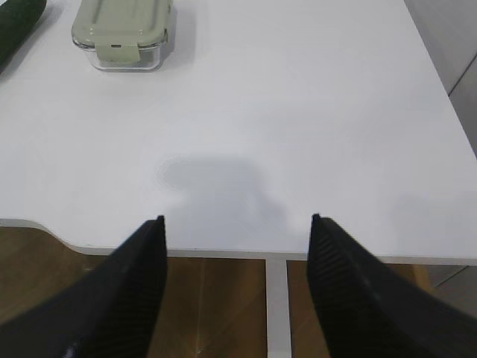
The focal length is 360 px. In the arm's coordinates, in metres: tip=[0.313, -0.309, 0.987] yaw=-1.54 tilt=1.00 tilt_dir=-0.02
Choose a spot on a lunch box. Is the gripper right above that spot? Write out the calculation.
Lunch box: at (122, 31)
Spot straight below the gripper: (213, 332)
Gap right in the image ≈ -0.107 m
Gap up in the image ≈ 0.298 m
Image right, in the arm's axes = (cos(yaw), sin(yaw)) = (cos(-1.54), sin(-1.54)) = (0.031, -1.000)
Image up, in the arm's axes = (-sin(yaw), cos(yaw)) = (1.000, 0.031)
Move = gap right × image right + gap up × image up = -0.107 × (0.031, -1.000) + 0.298 × (1.000, 0.031) = (0.295, 0.116) m
Target = tip + move = (0.313, -0.309) + (0.295, 0.116) = (0.608, -0.193) m
Length of the move = √(0.295² + 0.116²) = 0.317 m
Lined up (within 0.02 m)? 0.317 ≥ 0.02, so no
